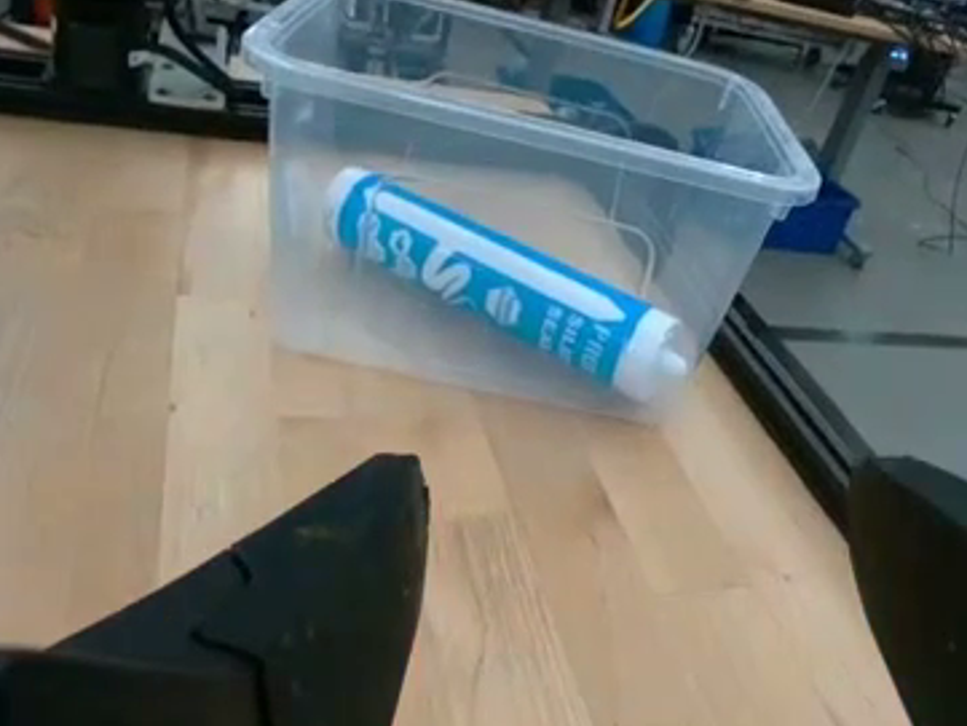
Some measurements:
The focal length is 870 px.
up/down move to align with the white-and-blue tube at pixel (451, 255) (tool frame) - Down by 52mm
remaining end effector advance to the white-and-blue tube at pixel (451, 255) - 285mm
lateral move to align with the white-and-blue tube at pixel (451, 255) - Left by 58mm
